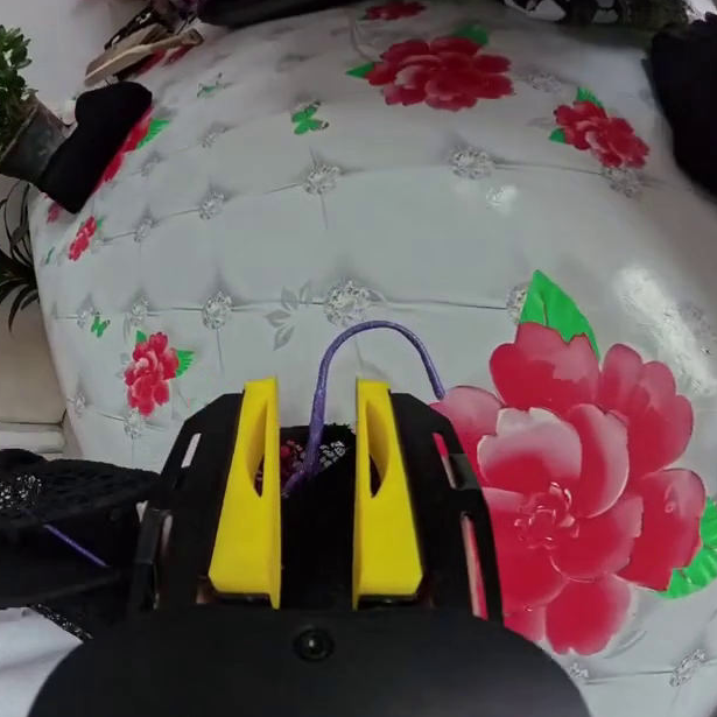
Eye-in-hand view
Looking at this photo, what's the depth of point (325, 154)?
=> 0.245 meters.
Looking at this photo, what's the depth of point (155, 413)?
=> 0.239 meters.
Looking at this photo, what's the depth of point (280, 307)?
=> 0.224 meters.
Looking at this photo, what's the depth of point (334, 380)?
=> 0.202 meters.
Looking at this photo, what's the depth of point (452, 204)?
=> 0.205 meters.
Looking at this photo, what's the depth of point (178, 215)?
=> 0.285 meters.
